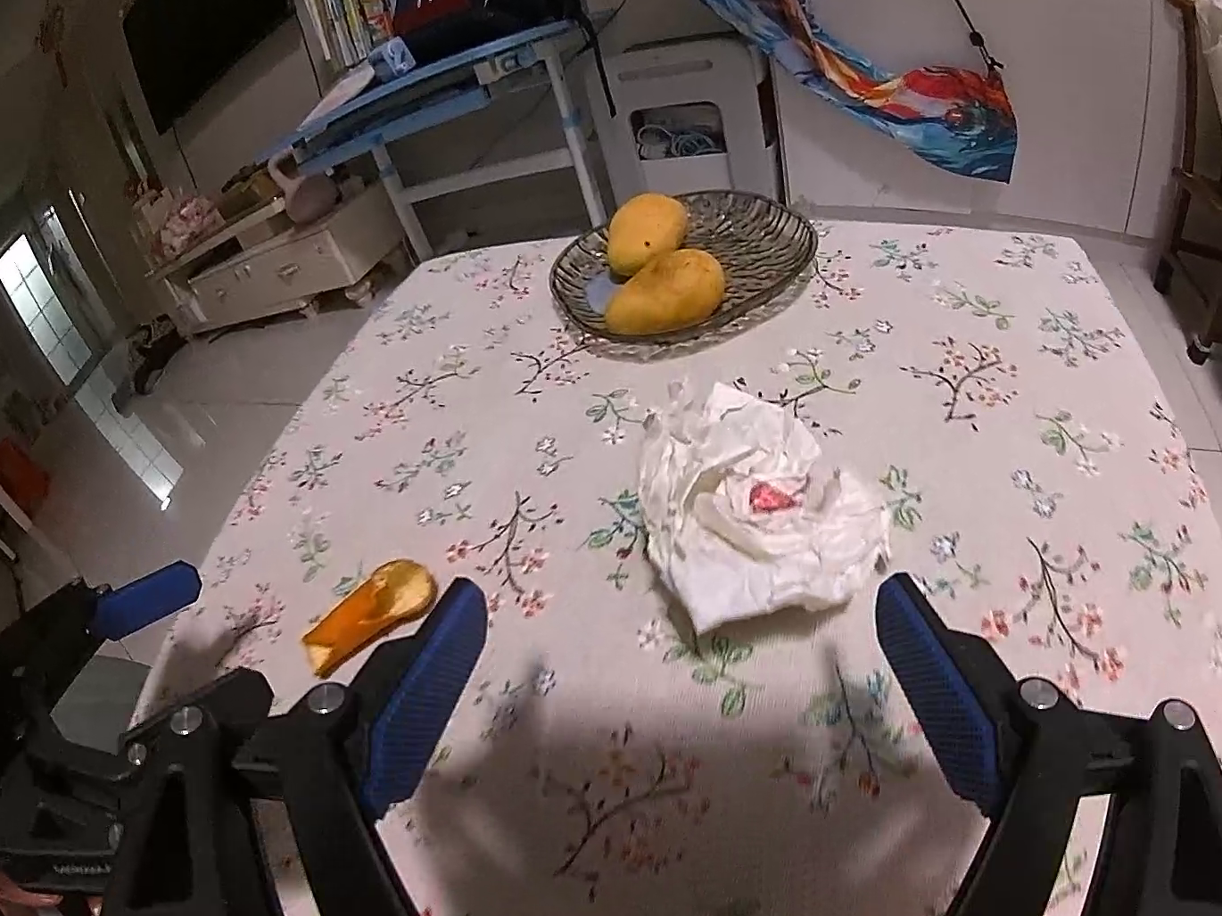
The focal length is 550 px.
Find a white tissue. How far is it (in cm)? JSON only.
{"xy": [748, 532], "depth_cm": 14.3}
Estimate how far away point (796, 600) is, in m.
0.14
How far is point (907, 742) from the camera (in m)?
0.13
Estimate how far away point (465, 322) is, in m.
0.32
